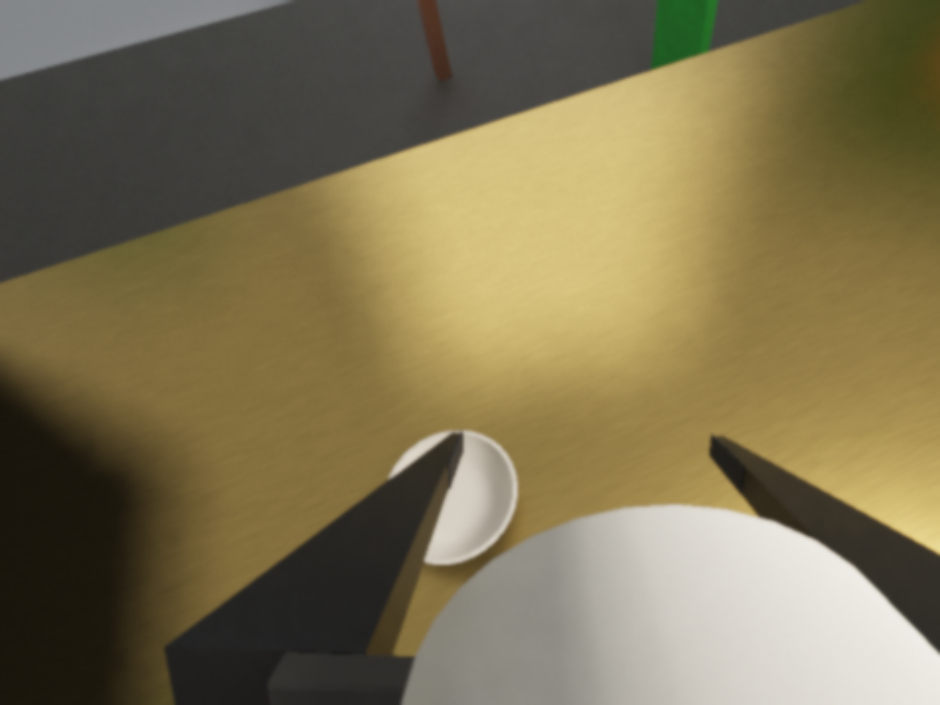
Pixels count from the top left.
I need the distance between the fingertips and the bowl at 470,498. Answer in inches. 12 in.
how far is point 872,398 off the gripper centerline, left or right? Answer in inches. Right: 12 in.
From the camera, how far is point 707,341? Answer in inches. 21 in.
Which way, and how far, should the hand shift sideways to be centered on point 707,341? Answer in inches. Right: 7 in.
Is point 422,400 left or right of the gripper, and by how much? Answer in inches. Left: 6 in.
